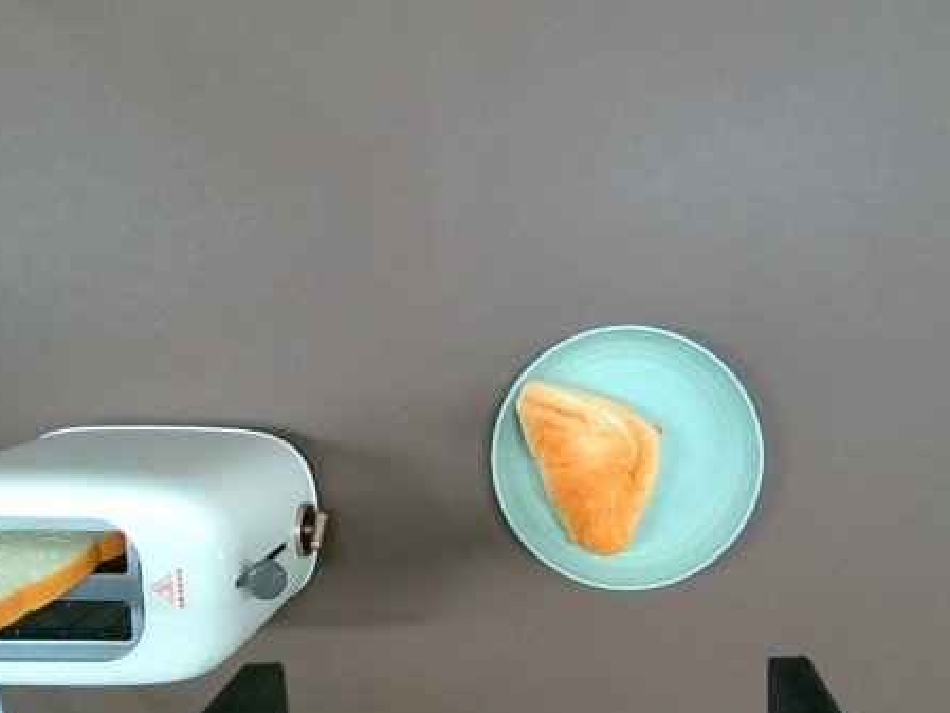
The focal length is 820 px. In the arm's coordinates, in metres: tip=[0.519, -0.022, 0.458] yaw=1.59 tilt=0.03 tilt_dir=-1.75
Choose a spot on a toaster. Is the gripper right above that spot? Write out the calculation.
Toaster: at (218, 515)
Spot straight below the gripper: (597, 371)
Offset right in the picture ≈ -0.222 m
Offset up in the picture ≈ -0.065 m
Picture right, in the arm's axes = (cos(yaw), sin(yaw)) = (cos(1.59), sin(1.59)) = (-0.019, 1.000)
Picture up, in the arm's axes = (-sin(yaw), cos(yaw)) = (-1.000, -0.019)
Move = offset right × picture right + offset up × picture up = -0.222 × (-0.019, 1.000) + (-0.065) × (-1.000, -0.019) = (0.069, -0.221) m
New position = tip + move = (0.519, -0.022) + (0.069, -0.221) = (0.588, -0.243) m
Length of the move = √(0.069² + (-0.221)²) = 0.232 m
Lined up (within 0.02 m)? 0.232 ≥ 0.02, so no
